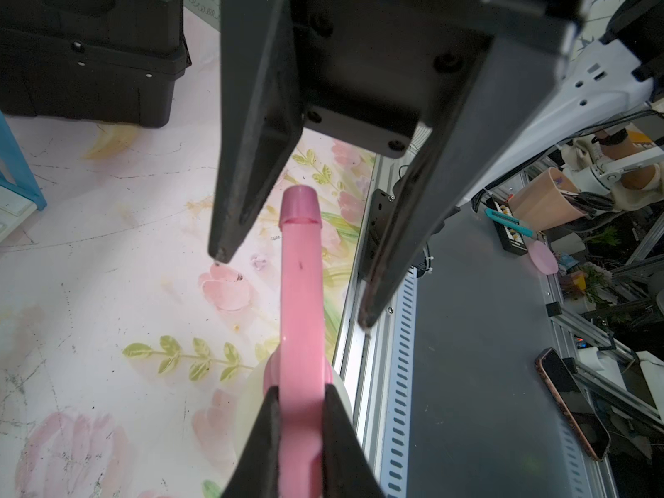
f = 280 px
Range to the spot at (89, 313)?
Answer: 0.257 metres
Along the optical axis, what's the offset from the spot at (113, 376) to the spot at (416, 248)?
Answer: -0.164 metres
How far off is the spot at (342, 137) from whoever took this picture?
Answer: 0.133 metres
